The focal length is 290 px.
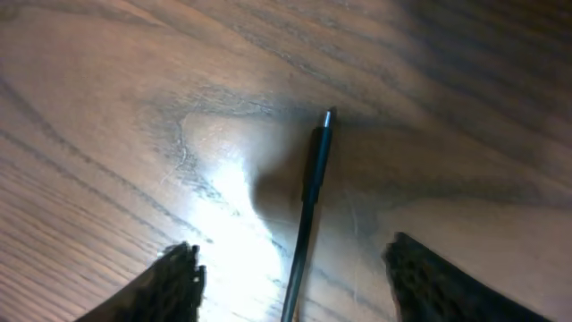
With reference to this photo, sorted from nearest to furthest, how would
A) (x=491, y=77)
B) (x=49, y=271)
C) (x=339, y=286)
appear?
1. (x=491, y=77)
2. (x=339, y=286)
3. (x=49, y=271)

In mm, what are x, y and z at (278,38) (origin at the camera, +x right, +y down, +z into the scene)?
(-2, -49, 118)

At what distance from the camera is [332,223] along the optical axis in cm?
12.6

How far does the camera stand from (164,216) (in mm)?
139

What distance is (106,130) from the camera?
5.40 inches

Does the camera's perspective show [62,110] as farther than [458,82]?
Yes

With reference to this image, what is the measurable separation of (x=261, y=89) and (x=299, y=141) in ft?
0.090

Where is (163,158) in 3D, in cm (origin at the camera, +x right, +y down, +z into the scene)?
(-5.6, 0.0, 13.5)

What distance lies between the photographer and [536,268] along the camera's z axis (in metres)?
0.116

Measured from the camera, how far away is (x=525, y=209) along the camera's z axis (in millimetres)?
113

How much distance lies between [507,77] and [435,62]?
2.6cm

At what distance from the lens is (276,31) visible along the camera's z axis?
4.65 inches

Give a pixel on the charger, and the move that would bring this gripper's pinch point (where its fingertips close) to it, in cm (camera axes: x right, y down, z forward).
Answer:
(315, 161), offset (1.4, -3.4, 2.8)

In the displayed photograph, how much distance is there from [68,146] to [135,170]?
0.123 ft

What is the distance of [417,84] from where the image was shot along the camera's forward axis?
11.3cm

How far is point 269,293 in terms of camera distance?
137mm

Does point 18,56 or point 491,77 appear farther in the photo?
point 18,56

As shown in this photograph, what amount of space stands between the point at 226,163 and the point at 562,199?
0.135 m
